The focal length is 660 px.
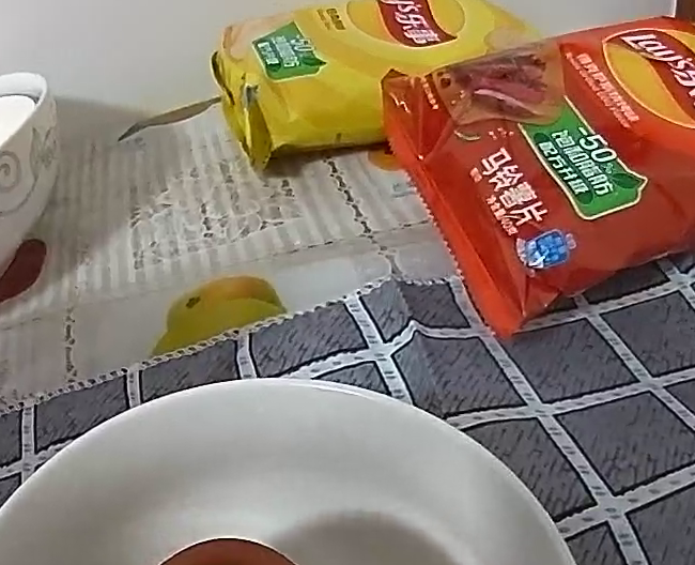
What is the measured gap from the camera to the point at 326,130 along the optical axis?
301 mm

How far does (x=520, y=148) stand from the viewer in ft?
0.697

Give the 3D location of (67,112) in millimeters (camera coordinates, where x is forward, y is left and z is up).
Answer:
(387, 173, 117)

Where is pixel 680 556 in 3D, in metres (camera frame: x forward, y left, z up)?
(0.144, -0.088, -0.066)

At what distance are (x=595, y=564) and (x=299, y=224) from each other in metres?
0.185

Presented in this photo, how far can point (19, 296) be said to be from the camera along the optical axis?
10.87 inches

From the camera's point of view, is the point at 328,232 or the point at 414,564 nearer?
the point at 414,564

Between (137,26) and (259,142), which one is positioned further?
(137,26)

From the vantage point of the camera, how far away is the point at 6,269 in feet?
0.966

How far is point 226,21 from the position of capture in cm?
38.8

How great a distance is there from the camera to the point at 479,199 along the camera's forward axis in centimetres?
21.2

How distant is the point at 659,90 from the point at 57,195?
11.81 inches

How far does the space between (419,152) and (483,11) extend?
5.95 inches

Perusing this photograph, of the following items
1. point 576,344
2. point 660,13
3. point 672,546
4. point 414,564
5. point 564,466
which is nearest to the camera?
point 414,564

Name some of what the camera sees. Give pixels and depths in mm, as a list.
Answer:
- white plate [452, 513]: 119 mm

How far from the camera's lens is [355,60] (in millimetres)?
304

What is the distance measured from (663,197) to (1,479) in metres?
0.242

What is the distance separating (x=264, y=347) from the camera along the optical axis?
21.6 cm
